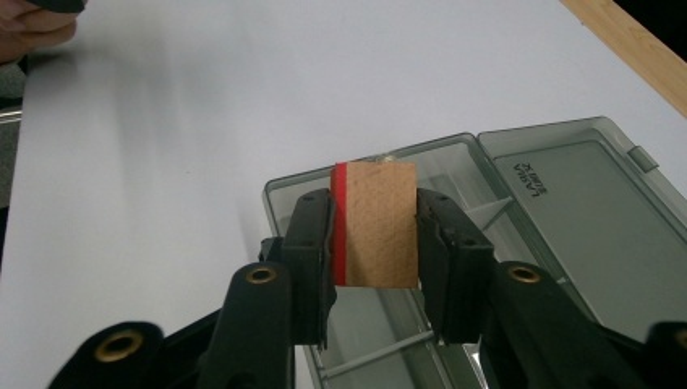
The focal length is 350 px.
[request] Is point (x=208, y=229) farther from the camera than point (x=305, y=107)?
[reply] nope
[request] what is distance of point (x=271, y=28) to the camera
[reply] 315 millimetres
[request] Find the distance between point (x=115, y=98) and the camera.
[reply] 262 millimetres
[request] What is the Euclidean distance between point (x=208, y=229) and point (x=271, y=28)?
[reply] 198 millimetres
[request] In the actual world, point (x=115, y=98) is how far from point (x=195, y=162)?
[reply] 89 millimetres
